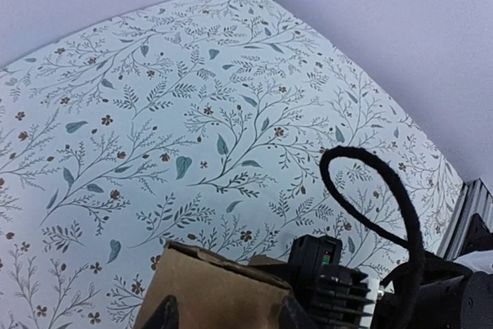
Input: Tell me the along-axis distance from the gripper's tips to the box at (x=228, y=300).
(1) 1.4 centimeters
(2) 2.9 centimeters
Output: 1
